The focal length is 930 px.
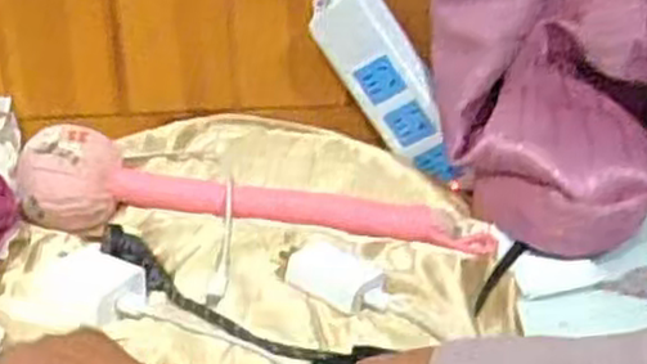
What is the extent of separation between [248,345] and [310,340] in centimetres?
3.7

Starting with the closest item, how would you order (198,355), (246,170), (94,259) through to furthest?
(198,355) → (94,259) → (246,170)

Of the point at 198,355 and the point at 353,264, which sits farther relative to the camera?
the point at 353,264

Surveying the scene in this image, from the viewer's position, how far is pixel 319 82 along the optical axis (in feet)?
2.50

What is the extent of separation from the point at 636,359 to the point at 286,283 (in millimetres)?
306

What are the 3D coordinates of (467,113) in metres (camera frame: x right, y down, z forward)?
(0.105, -0.050, 0.695)

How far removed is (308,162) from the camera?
2.390ft

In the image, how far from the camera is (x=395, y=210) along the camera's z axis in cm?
67.7

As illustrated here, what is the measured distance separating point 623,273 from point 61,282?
383 mm

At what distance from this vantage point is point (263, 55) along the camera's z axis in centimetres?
75.5

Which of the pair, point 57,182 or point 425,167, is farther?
point 425,167

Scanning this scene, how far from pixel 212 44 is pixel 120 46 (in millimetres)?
75

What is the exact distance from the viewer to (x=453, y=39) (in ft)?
2.30

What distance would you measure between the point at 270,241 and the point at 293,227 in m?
0.02

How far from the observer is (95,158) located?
676 millimetres

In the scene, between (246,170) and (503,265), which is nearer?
(503,265)

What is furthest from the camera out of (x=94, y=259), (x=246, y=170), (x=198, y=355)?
(x=246, y=170)

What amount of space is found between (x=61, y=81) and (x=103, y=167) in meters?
0.12

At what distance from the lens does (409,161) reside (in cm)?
74.5

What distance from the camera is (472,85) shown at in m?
0.71

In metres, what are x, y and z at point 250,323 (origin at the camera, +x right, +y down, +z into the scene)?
(-0.046, 0.088, 0.573)

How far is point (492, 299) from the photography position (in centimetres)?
64.3

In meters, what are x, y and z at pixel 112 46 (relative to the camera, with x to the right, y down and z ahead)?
(-0.171, -0.110, 0.743)
